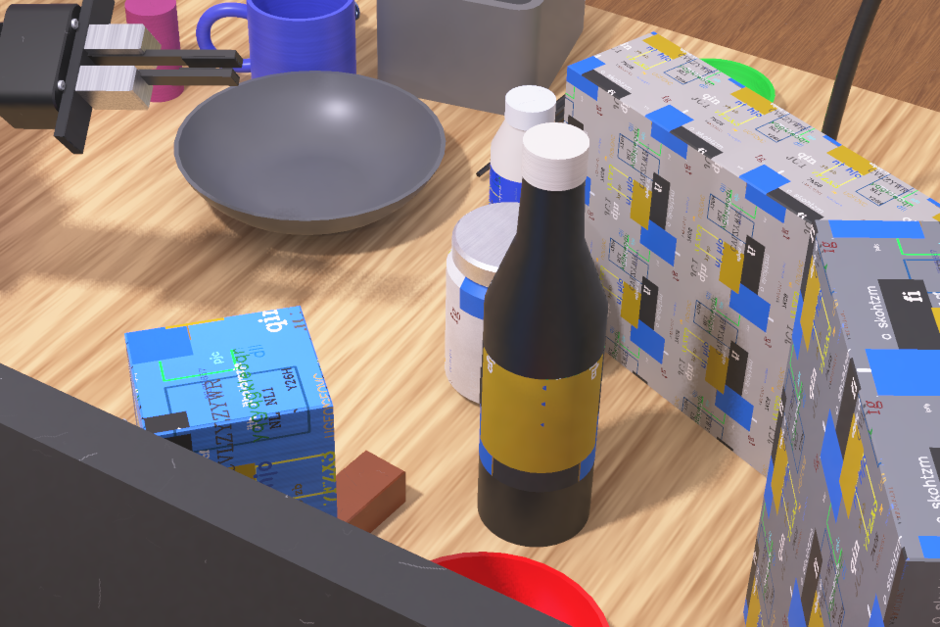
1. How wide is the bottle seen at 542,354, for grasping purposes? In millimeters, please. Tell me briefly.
Around 59 millimetres, I'd say.
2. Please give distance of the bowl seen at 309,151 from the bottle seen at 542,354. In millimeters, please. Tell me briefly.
403 millimetres
